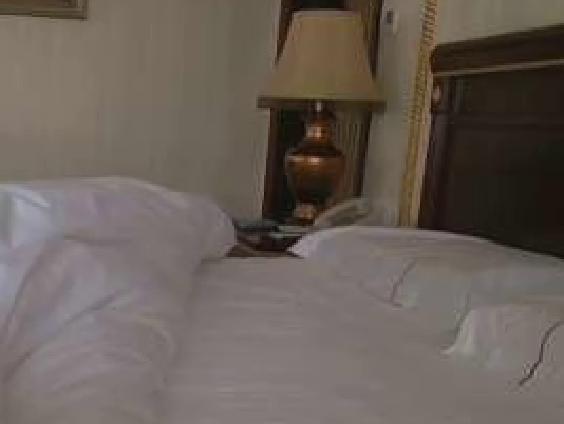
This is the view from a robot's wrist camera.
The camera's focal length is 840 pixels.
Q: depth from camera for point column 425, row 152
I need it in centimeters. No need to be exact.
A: 264 cm
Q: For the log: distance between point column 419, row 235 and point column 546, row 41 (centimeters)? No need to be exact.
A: 52 cm
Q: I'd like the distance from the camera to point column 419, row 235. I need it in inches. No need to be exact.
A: 85 in
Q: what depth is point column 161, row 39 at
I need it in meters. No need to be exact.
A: 4.08 m
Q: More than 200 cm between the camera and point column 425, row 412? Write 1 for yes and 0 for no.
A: 0
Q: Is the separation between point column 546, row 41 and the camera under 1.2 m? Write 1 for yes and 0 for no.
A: 0
